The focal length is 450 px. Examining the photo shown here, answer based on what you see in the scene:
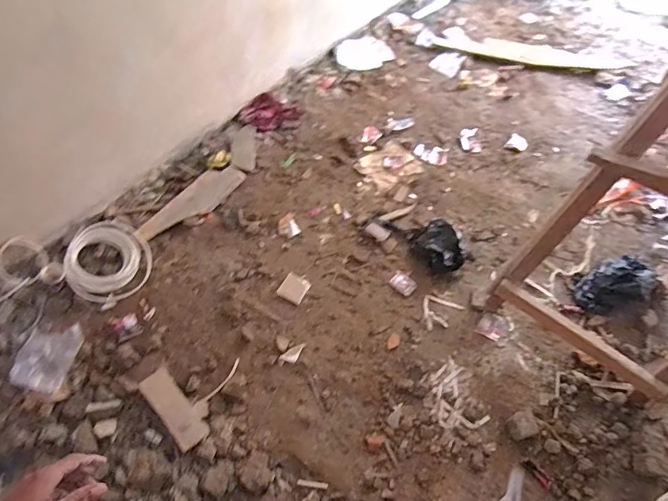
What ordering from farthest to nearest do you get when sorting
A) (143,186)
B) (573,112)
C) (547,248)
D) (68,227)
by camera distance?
1. (573,112)
2. (143,186)
3. (68,227)
4. (547,248)

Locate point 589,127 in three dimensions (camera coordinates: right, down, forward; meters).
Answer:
(1.222, -0.578, 2.386)

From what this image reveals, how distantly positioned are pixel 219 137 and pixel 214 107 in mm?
127

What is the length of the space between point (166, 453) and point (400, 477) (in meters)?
0.751

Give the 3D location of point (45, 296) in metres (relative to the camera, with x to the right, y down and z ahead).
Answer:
(-1.058, 0.169, 1.545)

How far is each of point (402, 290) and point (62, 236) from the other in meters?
1.365

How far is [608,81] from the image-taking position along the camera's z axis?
2.487m

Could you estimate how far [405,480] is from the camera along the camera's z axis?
138.0 cm

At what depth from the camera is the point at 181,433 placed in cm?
137.0

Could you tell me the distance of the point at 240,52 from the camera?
1.989 meters

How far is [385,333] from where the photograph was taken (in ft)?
5.510

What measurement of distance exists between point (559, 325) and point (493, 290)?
27.1 cm

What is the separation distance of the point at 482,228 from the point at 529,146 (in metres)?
0.554

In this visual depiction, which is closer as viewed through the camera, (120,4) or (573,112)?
(120,4)

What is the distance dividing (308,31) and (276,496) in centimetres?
202.1

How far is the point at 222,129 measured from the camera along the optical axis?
210.5 cm

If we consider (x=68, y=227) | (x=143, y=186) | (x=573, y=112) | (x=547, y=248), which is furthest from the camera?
(x=573, y=112)

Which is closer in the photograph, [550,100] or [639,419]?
[639,419]

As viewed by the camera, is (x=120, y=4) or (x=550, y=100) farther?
(x=550, y=100)

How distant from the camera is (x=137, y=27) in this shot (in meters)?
1.624

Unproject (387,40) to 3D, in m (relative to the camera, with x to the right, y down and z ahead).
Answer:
(0.270, -1.093, 2.556)

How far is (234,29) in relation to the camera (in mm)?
1900

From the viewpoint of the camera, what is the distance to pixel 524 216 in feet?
6.762
